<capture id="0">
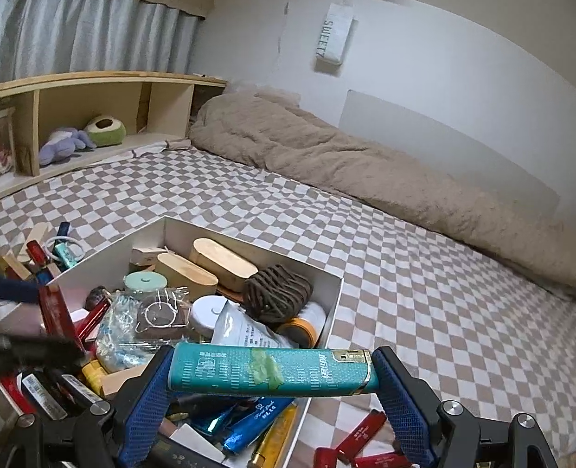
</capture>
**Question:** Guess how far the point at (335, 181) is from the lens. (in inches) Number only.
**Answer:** 40.1

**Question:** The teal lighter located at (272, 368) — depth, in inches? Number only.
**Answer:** 3.8

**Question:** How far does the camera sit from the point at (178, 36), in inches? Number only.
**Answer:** 45.4

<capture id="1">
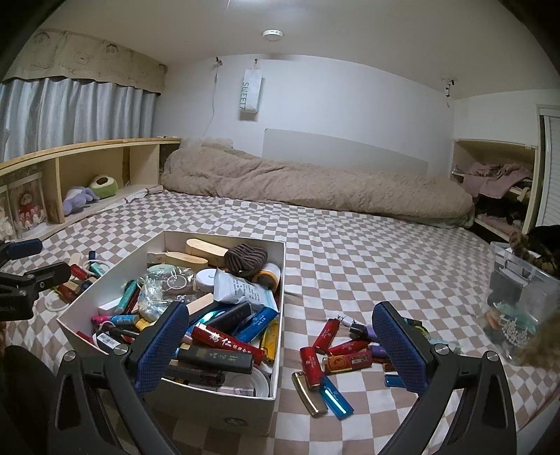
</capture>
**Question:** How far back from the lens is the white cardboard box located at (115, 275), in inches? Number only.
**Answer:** 10.3

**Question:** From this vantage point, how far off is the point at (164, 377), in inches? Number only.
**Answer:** 6.1

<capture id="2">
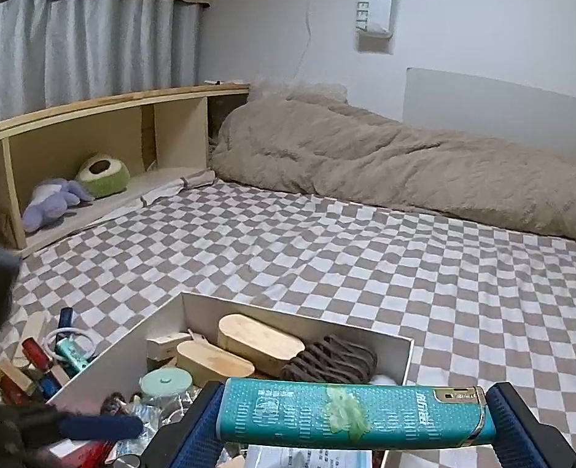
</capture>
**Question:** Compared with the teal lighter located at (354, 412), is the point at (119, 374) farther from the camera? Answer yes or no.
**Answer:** Yes

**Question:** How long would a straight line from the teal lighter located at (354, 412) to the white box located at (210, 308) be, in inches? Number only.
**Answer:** 13.0

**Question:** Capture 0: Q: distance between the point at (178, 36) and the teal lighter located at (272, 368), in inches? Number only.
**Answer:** 63.8

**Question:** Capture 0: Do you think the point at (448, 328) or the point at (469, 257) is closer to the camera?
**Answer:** point at (448, 328)

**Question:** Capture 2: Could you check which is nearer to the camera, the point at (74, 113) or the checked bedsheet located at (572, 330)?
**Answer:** checked bedsheet located at (572, 330)

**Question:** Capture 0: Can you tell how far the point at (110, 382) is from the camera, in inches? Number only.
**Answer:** 6.5

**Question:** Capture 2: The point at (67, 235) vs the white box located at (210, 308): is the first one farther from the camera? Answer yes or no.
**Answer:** Yes

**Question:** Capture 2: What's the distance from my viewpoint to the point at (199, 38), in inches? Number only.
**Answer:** 59.2

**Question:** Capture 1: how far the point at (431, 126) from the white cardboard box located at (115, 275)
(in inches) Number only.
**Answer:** 70.9

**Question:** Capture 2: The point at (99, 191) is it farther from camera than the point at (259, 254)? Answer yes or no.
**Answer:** Yes

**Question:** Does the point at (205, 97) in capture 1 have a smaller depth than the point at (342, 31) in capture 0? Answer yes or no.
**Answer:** No

